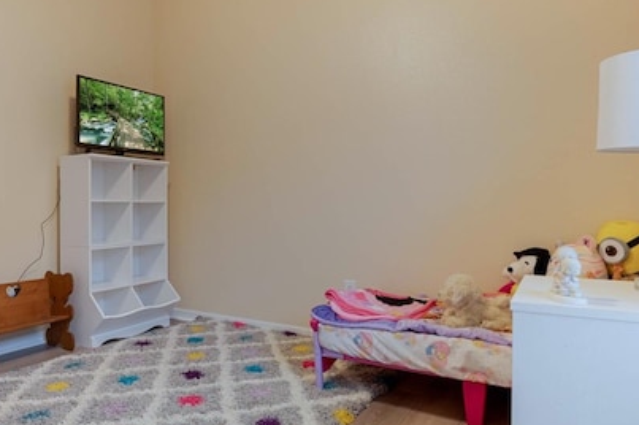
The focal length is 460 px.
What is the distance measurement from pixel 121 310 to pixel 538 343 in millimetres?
2581

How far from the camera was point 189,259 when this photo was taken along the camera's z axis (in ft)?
11.2

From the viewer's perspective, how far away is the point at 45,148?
277cm

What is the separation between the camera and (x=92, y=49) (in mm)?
3056

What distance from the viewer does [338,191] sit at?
9.52 feet

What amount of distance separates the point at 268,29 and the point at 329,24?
0.45 metres

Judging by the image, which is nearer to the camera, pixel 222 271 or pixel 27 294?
pixel 27 294

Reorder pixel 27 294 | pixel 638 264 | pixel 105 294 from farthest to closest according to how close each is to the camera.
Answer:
pixel 105 294 > pixel 27 294 > pixel 638 264

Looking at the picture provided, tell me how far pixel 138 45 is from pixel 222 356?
242 centimetres

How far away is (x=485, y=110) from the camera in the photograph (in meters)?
2.52

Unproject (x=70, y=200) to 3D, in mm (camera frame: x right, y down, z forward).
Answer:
(-1587, -77, 2781)

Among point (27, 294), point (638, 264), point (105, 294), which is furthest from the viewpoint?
point (105, 294)

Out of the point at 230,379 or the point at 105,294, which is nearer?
the point at 230,379

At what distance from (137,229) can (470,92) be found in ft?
7.94

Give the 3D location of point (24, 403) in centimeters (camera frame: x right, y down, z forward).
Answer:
(-128, 83, 189)

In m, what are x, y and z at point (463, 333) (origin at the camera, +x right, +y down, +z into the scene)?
(0.57, 0.49, 1.95)

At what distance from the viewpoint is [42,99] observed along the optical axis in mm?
2744

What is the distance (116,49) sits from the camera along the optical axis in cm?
322

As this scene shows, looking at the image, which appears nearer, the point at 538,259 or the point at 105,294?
the point at 538,259

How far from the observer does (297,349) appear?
2.71 m

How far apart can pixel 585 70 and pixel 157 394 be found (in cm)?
250

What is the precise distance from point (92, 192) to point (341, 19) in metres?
1.99

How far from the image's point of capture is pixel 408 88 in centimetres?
270
